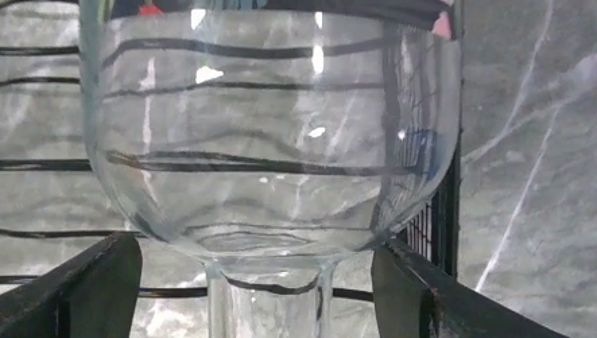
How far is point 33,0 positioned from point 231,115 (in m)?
0.25

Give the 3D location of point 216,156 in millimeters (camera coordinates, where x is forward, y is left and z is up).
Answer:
(113, 16, 2)

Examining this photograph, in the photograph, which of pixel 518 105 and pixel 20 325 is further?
pixel 518 105

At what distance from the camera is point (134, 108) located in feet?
0.38

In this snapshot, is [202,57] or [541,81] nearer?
[202,57]

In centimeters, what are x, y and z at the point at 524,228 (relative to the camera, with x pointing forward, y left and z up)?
(30.1, -11.5, -3.0)

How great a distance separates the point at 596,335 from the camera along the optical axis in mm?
302

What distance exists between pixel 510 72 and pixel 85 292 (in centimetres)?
25.0

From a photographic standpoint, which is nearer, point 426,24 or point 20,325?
point 20,325

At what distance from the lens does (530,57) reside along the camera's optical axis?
0.977 ft

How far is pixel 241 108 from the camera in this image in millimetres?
109

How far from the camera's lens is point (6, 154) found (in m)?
0.31

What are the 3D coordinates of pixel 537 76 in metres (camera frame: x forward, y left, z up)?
(0.298, -0.120, 0.047)

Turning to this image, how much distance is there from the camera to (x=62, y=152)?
31.1cm

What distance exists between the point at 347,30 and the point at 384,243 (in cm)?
5.3

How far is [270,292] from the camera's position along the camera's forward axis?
0.14 metres

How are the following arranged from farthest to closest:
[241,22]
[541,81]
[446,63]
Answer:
[541,81] → [446,63] → [241,22]

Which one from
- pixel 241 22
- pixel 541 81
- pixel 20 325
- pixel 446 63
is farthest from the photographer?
pixel 541 81

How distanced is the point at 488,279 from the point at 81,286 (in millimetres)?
242

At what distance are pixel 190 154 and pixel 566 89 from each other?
0.24 metres

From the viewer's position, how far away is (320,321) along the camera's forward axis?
0.475 ft

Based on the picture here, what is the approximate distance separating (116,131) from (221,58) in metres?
0.03

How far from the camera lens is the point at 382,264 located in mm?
136
